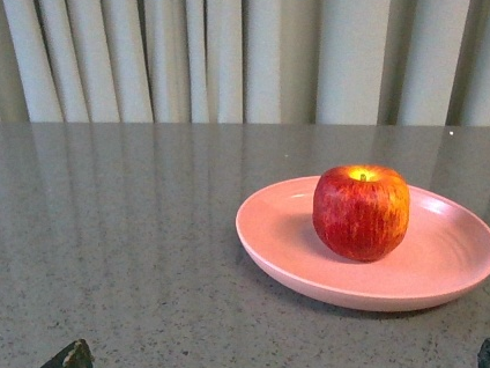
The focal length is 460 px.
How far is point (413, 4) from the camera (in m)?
0.658
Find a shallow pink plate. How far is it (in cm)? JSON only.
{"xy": [447, 252], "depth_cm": 35.4}
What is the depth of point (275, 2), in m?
0.631
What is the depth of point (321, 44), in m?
0.684
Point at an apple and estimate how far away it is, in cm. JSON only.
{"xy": [359, 200], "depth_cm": 31.5}
